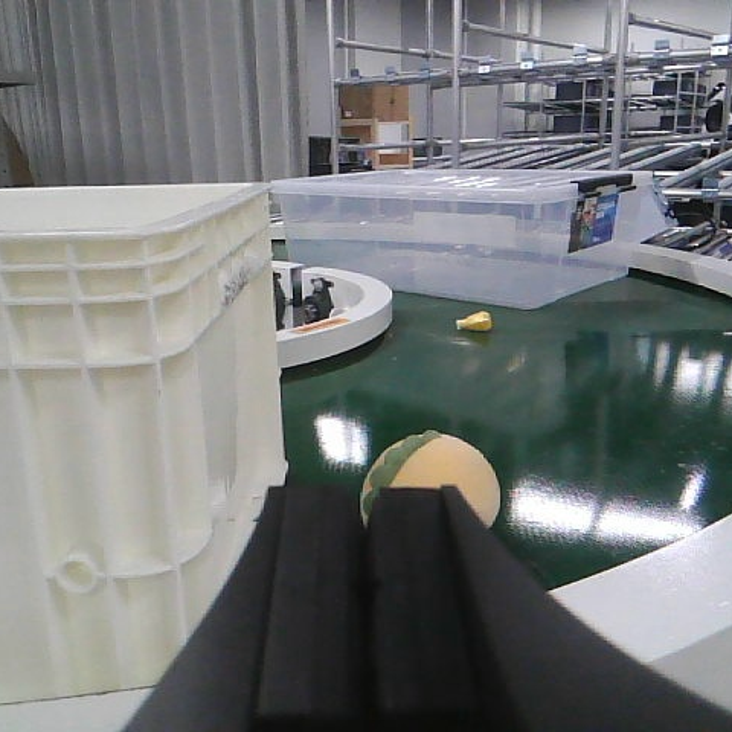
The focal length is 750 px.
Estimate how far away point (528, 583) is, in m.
0.091
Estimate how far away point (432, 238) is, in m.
1.210
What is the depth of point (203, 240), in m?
0.346
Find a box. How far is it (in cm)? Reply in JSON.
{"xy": [493, 237], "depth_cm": 112.7}
